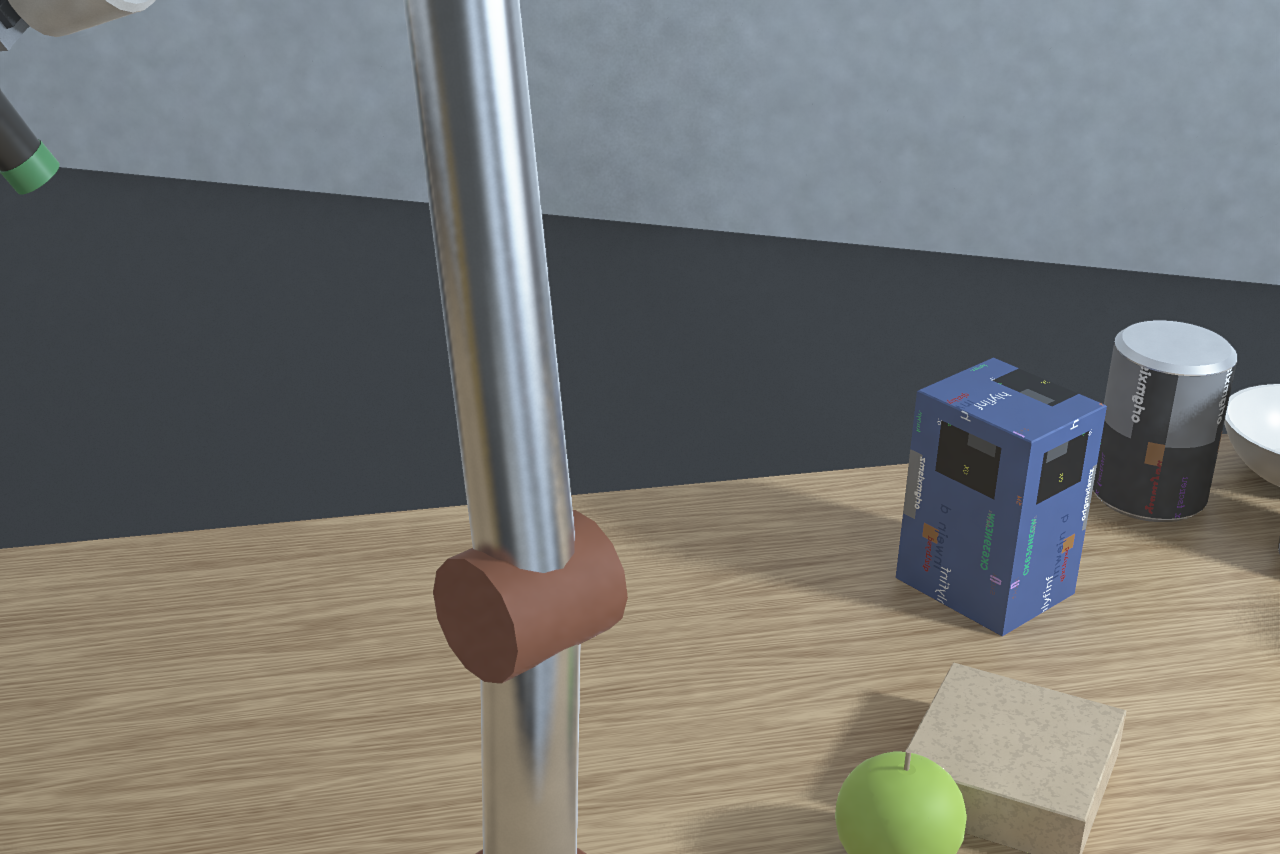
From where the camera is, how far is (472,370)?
0.65 m

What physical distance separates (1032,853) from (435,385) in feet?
7.78

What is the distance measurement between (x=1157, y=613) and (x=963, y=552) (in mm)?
125

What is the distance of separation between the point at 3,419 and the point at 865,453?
1.44 metres

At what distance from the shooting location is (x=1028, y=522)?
97.6cm

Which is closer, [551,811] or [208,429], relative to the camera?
[551,811]

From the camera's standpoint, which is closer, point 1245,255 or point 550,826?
point 550,826

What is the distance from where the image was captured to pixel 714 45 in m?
3.64

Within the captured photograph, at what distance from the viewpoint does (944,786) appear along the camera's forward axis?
80.8 cm

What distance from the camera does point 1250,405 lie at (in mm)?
1209

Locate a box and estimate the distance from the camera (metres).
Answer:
(998,493), 0.975 metres

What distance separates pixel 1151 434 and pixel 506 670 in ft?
1.85

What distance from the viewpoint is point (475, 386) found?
0.65 metres

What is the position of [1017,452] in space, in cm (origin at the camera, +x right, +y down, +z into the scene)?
(20.3, 1.4, 95.6)

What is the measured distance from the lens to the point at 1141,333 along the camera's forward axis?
111.3cm

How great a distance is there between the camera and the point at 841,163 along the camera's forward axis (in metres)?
3.71

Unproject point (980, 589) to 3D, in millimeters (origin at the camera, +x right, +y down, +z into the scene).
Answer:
(193, 92, 1007)

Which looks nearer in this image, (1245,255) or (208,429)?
(208,429)
